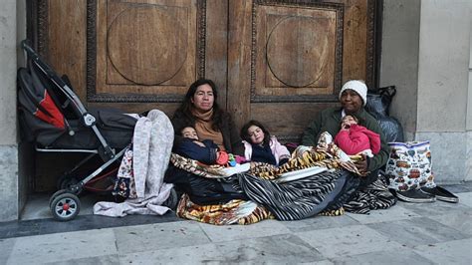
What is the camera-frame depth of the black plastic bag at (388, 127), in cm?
472.7
